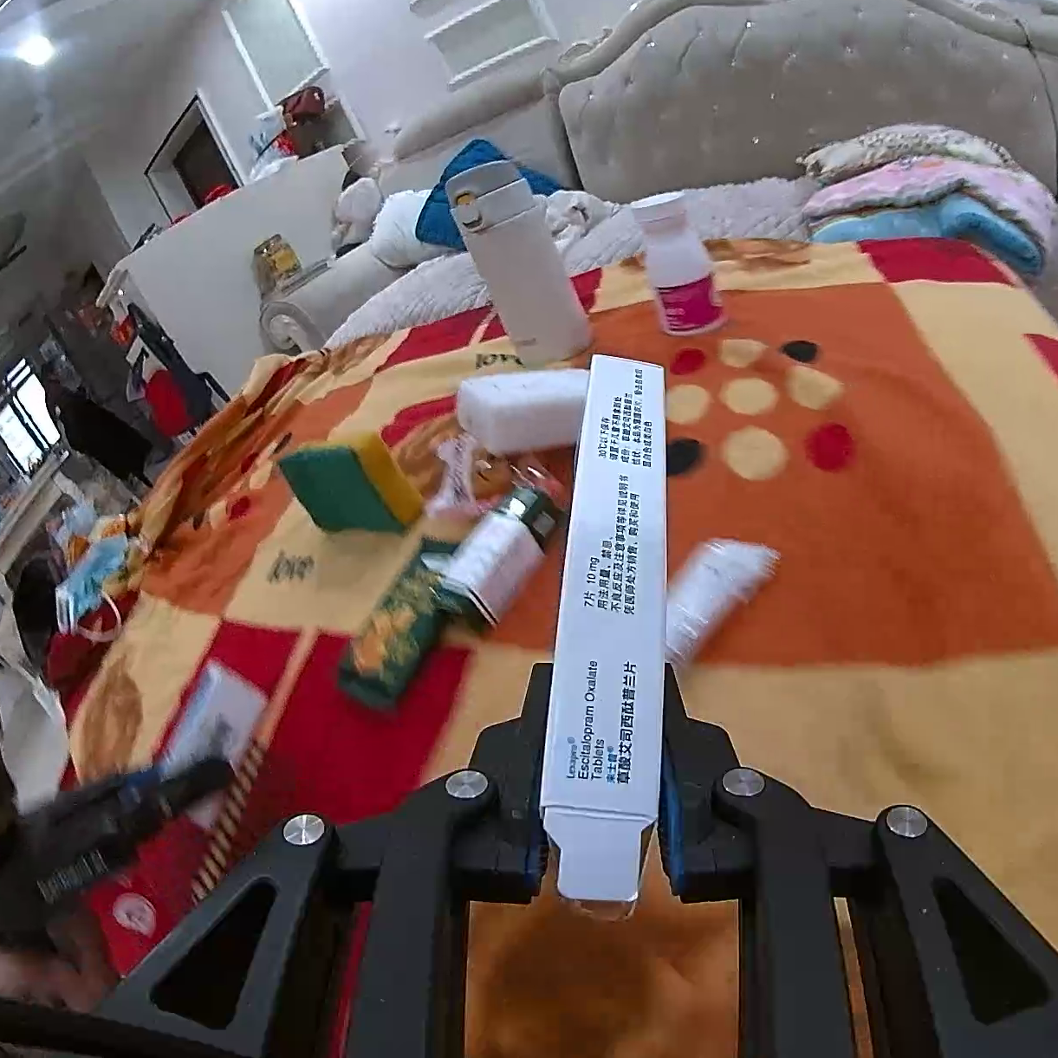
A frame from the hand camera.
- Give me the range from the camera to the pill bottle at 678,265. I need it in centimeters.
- About 34.0 cm
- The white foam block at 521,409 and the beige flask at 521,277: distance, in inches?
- About 6.7 in
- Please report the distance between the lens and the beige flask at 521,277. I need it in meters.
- About 0.367 m
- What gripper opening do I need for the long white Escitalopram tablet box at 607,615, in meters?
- About 0.020 m
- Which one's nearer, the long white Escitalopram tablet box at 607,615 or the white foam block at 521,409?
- The long white Escitalopram tablet box
